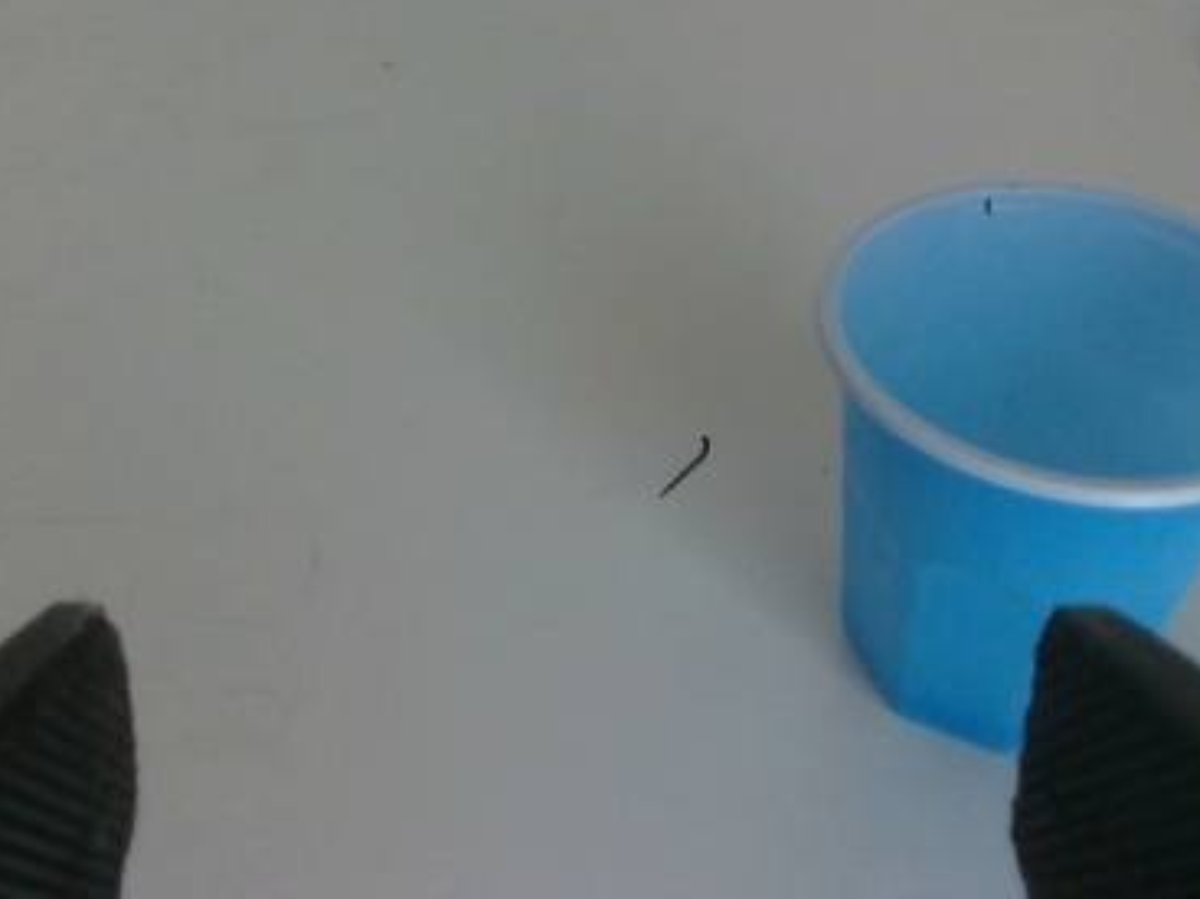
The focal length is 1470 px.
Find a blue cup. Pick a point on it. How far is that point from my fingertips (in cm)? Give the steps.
Where the fingertips would meet: at (576, 716), depth: about 11.9 cm
Blue cup: at (1083, 361), depth: about 24.8 cm
Forward = object depth - fingertip depth = 24.8 - 11.9 = 12.9 cm
Right of the fingertips: about 9.3 cm
Down from the fingertips: about -2.5 cm
Total distance = sqrt(forward^2 + right^2 + down^2) = sqrt(12.9^2 + 9.3^2 + (-2.5)^2) = 16.1 cm
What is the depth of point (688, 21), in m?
0.44
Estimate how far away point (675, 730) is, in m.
0.25
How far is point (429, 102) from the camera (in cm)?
40.9
